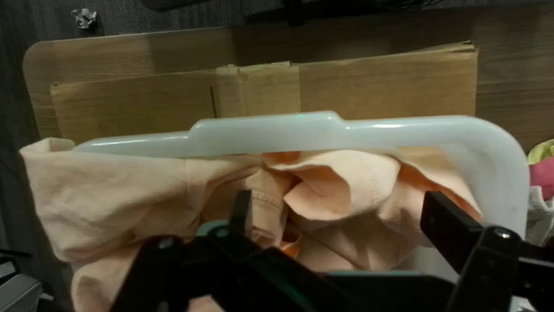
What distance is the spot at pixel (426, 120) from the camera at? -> ~16.1cm
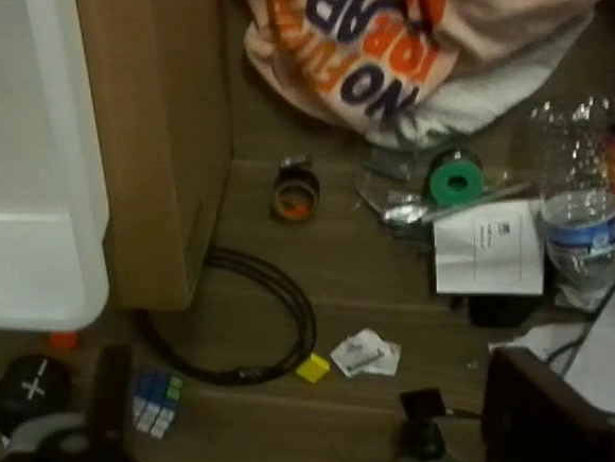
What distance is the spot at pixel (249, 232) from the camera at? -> ~85.6cm
